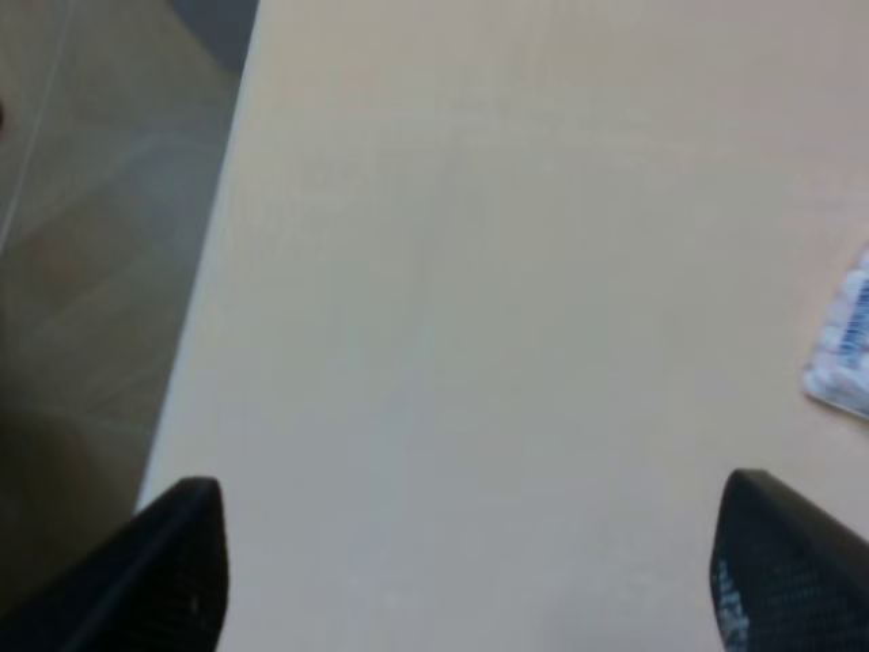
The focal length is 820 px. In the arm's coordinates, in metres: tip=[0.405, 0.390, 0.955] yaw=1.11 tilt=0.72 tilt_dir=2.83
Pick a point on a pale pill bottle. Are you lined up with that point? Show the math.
Pale pill bottle: at (843, 348)
Going straight down, the gripper lands at: (521, 567)
Offset right in the image ≈ 0.121 m
Offset up in the image ≈ 0.074 m
Image right, in the arm's axes = (cos(yaw), sin(yaw)) = (cos(1.11), sin(1.11)) = (0.445, 0.896)
Image up, in the arm's axes = (-sin(yaw), cos(yaw)) = (-0.896, 0.445)
Move = offset right · image right + offset up · image up = 0.121 · (0.445, 0.896) + 0.074 · (-0.896, 0.445) = (-0.012, 0.141) m
Goal = tip + move = (0.405, 0.390) + (-0.012, 0.141) = (0.393, 0.531) m
Length of the move = √((-0.012)² + 0.141²) = 0.142 m
Lined up (within 0.02 m)? 0.142 ≥ 0.02, so no
